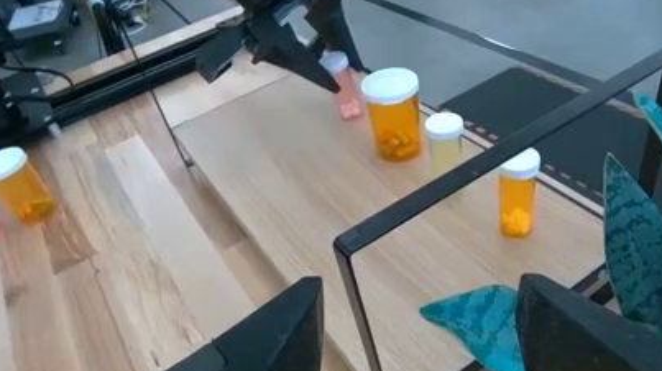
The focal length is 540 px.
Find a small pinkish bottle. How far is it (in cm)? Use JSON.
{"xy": [335, 59], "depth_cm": 47.5}
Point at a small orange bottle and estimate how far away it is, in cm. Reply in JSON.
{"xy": [7, 171], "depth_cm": 50.5}
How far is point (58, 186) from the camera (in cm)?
59.1
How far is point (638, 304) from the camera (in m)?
0.197
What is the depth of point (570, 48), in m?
2.399
